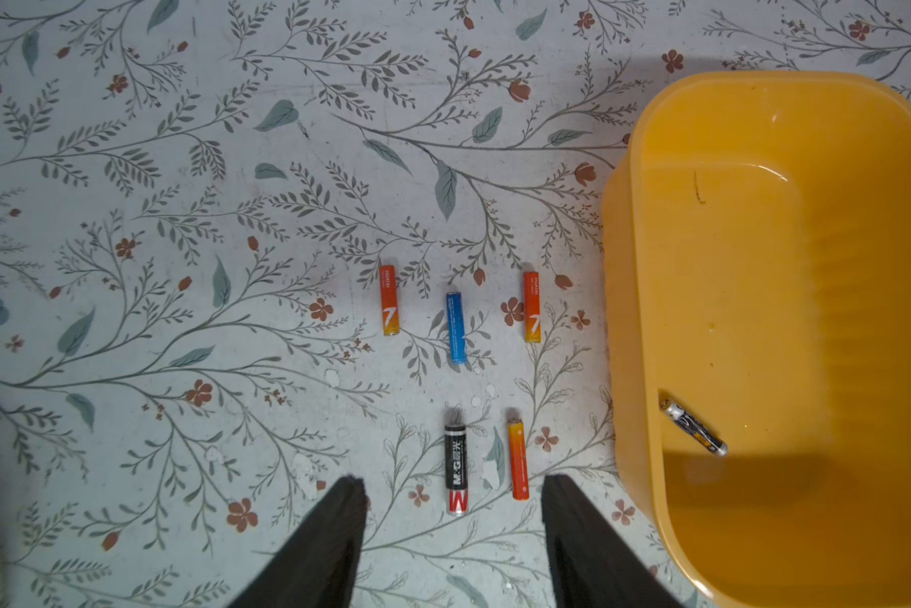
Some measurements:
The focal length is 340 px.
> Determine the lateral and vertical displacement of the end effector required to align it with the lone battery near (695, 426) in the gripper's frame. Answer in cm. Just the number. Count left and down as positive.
[-14.2, 7.1]
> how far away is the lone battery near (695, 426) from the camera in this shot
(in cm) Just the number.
20.9
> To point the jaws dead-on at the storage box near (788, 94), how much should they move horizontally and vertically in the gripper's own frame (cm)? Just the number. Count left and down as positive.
[-17.4, -9.8]
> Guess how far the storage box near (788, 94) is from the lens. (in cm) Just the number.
18.2
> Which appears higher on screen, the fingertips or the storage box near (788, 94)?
the storage box near (788, 94)
